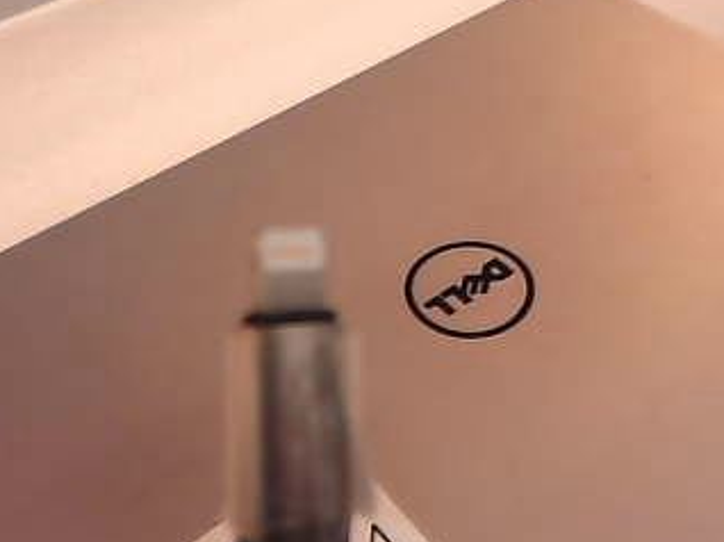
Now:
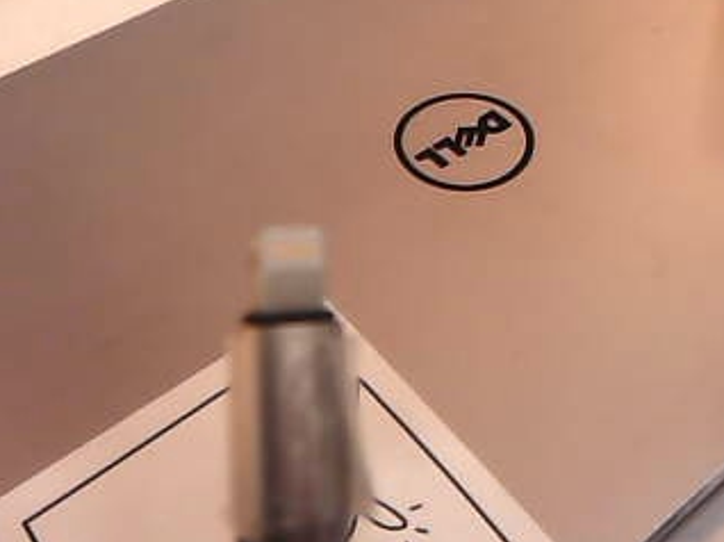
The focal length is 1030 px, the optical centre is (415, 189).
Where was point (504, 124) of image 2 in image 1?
[506, 271]
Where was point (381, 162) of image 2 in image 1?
[393, 310]
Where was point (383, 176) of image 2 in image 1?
[395, 323]
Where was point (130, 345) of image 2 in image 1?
[163, 492]
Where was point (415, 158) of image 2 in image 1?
[424, 305]
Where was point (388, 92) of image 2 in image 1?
[399, 241]
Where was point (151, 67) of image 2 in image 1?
[180, 218]
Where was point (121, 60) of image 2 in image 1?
[153, 212]
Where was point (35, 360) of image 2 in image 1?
[75, 509]
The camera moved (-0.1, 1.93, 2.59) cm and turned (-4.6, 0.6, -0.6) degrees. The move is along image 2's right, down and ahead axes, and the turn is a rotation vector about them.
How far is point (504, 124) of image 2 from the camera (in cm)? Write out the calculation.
Same point in image 1: (506, 271)
Lens distortion: small
Without the rotation = (506, 271) rotated by (4.6, -0.6, 0.6) degrees = (494, 189)
Parallax in y = 189 - 124 = 65 px
Pixels from centre = 189 - 189 = 0 px
Depth = (focal length · move down - pixels from centre · move ahead) / parallax = (1030 · 1.93 - 0 · 2.59) / 65 = (1987.9 - 0) / 65 = 1987.9 / 65 = 30.6 cm
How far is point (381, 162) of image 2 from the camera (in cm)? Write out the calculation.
Same point in image 1: (393, 310)
Lens distortion: small
Without the rotation = (393, 310) rotated by (4.6, -0.6, 0.6) degrees = (382, 227)
Parallax in y = 227 - 162 = 65 px
Pixels from centre = 227 - 189 = 38 px
Depth = (focal length · move down - pixels from centre · move ahead) / parallax = (1030 · 1.93 - 38 · 2.59) / 65 = (1987.9 - 98.42) / 65 = 1889.48 / 65 = 29.1 cm
